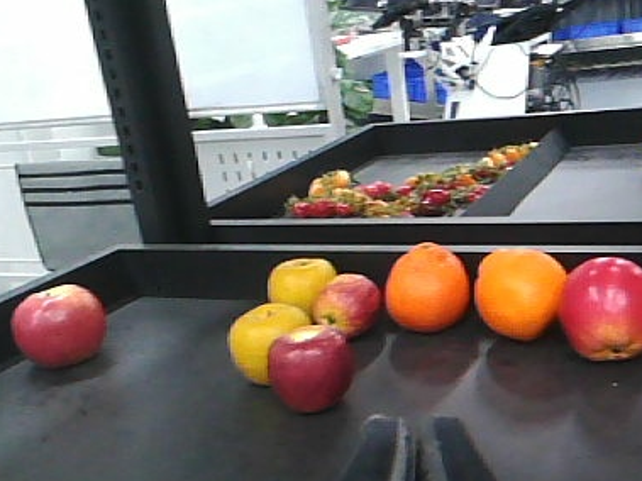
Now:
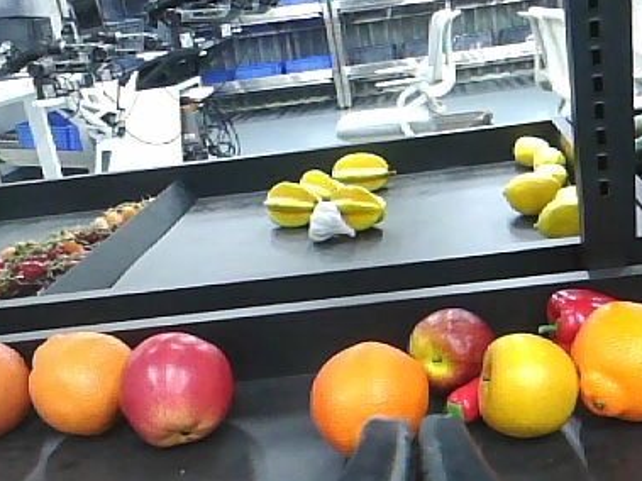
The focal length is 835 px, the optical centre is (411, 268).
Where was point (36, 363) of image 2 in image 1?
[482, 271]
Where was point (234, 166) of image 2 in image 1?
[607, 118]
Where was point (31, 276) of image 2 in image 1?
[437, 203]
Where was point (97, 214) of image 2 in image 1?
[481, 154]
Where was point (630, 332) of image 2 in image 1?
out of view
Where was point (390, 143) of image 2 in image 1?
out of view
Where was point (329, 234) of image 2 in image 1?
out of view
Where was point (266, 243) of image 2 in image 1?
out of view
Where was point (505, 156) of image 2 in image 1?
out of view
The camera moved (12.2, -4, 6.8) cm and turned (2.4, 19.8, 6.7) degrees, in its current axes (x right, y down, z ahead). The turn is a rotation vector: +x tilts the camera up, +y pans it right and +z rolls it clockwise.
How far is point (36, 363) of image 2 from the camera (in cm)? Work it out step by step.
Same point in image 1: (482, 271)
Lens distortion: small
Corrected for the turn = (482, 271) rotated by (-2.4, -19.8, -6.7) degrees = (191, 316)
Shift in x = 191 − 36 = 155 px
Pixels from centre = 191 − 411 = -220 px
Depth = (focal length × move right − pixels from centre × move ahead) / shift = (835 × 12.2 − (-220) × 6.8) / 155 = (10187 − (-1496)) / 155 = 11683 / 155 = 75.4 cm
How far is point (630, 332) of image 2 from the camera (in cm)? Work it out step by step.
Same point in image 1: out of view, so can't triangulate
Depth by eye ≈ 65.4 cm
